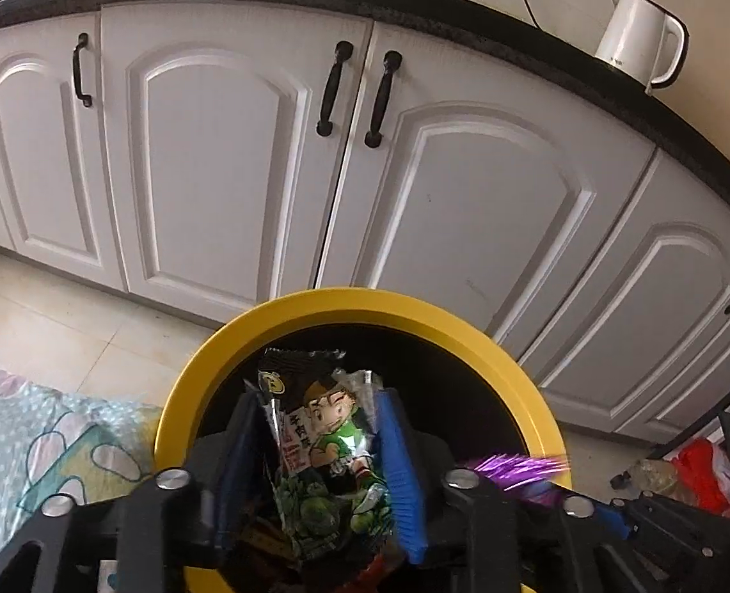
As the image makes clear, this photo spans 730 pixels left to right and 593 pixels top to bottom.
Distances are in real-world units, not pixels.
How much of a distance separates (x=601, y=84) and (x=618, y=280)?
1.032 feet

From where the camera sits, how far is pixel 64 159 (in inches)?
20.86

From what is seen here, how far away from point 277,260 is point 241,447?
55.5 cm

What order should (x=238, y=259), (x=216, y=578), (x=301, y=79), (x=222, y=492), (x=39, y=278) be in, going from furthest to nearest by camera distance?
1. (x=39, y=278)
2. (x=238, y=259)
3. (x=301, y=79)
4. (x=216, y=578)
5. (x=222, y=492)

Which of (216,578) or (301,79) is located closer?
(216,578)

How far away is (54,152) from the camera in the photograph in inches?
20.47

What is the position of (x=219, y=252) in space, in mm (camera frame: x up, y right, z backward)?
(77, -246, -635)

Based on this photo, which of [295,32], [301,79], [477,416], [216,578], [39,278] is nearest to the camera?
[216,578]

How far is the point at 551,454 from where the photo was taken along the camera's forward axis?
0.813 ft

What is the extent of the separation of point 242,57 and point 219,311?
19.05 inches

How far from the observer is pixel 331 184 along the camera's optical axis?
52.3cm

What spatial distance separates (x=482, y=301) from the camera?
0.615m

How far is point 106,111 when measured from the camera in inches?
18.43

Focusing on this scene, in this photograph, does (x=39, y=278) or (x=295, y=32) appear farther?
(x=39, y=278)

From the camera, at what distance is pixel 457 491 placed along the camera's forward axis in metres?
0.074

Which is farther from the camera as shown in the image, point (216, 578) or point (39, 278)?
point (39, 278)

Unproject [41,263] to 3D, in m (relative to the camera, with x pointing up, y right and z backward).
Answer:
(0.098, -0.831, -0.769)

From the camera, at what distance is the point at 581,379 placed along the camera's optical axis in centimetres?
70.0

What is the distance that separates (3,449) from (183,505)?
0.130 meters

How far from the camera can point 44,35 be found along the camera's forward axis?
0.365m

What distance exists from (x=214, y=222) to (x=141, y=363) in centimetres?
40.1

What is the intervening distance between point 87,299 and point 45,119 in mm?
487

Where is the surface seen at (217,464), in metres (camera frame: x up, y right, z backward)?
(-0.039, -0.033, -0.081)
